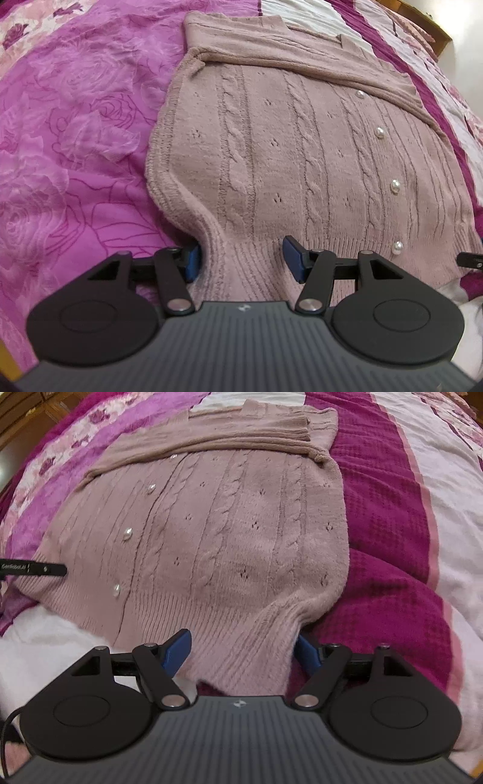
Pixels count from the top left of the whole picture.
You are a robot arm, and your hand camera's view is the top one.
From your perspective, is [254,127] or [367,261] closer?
[367,261]

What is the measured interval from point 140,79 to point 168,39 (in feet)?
0.354

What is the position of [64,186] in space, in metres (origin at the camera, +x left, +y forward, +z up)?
(0.126, 0.119, -0.001)

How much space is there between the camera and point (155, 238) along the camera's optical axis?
126 mm

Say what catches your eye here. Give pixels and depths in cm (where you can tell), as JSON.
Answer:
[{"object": "pink cable-knit cardigan", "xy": [302, 150]}, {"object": "magenta rose-print bedspread", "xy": [76, 150], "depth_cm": 14.2}]

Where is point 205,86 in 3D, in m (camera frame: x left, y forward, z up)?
(0.039, 0.205, 0.097)

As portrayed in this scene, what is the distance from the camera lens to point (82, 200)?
12.2 cm

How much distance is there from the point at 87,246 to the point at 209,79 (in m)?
0.189

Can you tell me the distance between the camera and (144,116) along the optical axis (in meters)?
0.175

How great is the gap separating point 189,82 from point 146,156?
9.1cm

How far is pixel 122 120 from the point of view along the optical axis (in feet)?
0.547

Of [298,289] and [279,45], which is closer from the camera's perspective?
[298,289]

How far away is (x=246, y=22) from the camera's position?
32.8 cm

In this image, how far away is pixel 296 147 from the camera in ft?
0.636

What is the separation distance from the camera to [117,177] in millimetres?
143

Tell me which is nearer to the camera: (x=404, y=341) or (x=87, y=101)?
(x=404, y=341)

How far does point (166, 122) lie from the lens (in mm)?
164

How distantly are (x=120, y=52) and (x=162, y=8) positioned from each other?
0.191 metres
